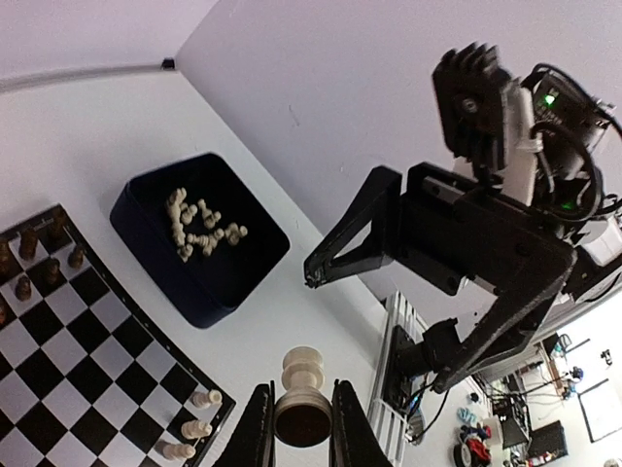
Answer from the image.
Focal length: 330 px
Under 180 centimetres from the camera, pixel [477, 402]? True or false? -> True.
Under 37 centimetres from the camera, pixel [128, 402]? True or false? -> True.
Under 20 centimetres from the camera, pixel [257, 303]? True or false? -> False.
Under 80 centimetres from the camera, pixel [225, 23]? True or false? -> True.
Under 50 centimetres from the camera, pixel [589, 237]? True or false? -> True.
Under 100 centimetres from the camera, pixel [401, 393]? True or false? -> True.
